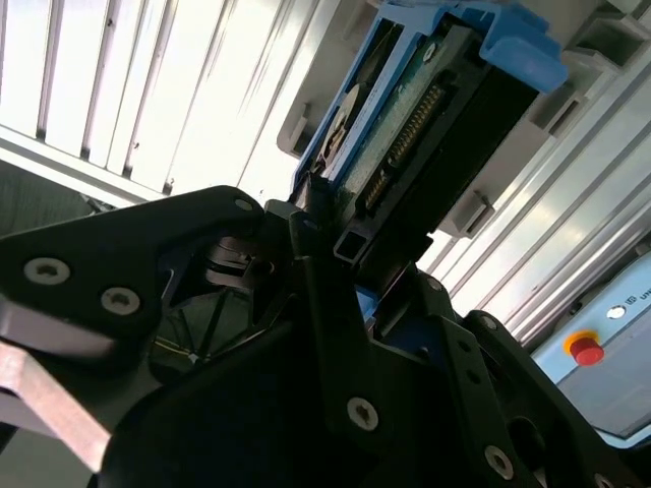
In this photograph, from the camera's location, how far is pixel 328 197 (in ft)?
0.468

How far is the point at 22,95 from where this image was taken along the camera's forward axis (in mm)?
349

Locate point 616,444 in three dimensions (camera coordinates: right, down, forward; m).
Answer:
(0.391, 0.271, 0.533)

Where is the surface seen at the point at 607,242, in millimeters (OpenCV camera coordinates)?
(292, 0, 411)

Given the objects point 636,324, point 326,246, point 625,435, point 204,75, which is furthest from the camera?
point 625,435

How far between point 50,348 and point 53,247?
18 mm

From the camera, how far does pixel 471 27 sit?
95 millimetres

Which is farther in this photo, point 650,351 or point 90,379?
point 650,351

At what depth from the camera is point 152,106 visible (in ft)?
1.157

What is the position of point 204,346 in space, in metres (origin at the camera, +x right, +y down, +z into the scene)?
(-0.380, 0.333, 1.290)

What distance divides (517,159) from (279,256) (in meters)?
0.315

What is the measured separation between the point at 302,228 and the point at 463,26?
0.065m

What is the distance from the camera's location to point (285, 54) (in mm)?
327

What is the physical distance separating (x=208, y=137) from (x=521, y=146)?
10.96 inches

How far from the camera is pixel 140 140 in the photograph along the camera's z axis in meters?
0.370

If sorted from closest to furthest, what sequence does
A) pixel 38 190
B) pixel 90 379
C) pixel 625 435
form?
pixel 90 379 → pixel 625 435 → pixel 38 190

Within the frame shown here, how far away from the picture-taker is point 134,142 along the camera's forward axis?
373 mm

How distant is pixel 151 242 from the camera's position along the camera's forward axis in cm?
8.2

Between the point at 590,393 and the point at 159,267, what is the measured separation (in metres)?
0.562

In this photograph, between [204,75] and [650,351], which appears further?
[650,351]

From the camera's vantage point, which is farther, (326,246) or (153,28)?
(153,28)

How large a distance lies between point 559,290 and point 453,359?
42.6cm

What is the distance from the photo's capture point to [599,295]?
40.8cm
